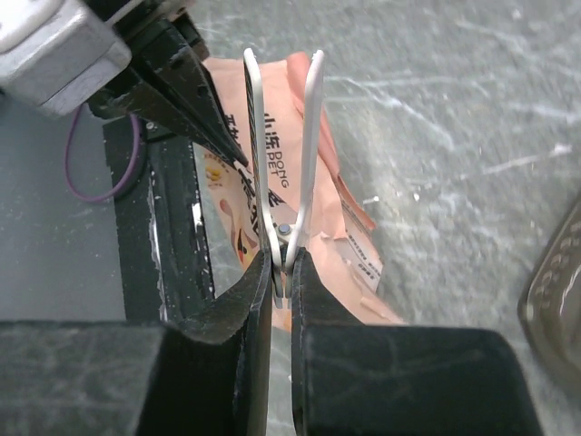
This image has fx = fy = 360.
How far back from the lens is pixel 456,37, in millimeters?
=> roughly 437 mm
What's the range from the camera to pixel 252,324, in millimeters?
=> roughly 78 mm
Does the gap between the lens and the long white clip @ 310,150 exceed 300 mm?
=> no
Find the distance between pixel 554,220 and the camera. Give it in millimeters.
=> roughly 373 mm
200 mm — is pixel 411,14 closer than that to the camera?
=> no
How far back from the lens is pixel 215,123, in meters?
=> roughly 0.243 m
